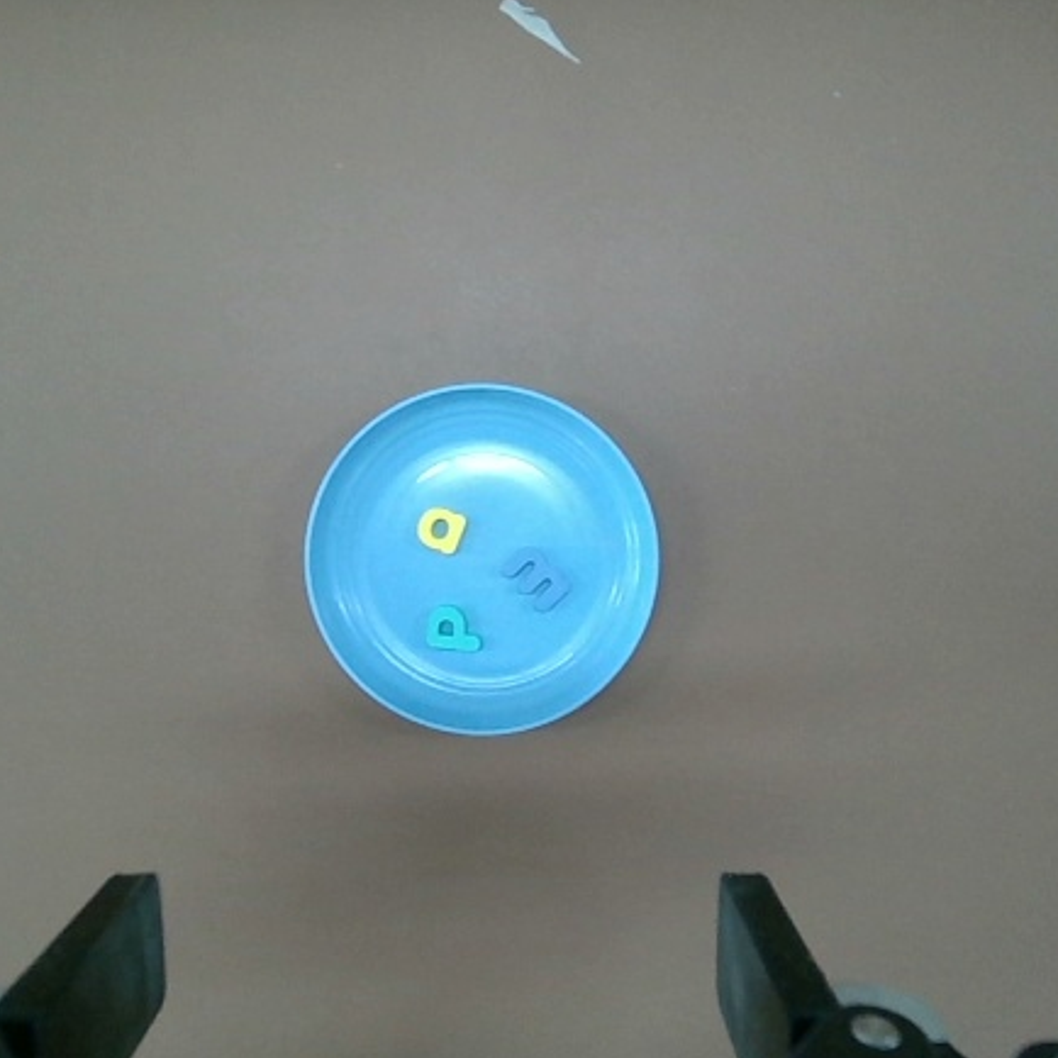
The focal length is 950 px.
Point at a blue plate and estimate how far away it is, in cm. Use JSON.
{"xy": [481, 537], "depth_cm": 55.0}
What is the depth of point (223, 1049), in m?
0.581
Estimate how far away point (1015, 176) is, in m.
0.535
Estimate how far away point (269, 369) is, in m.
0.552
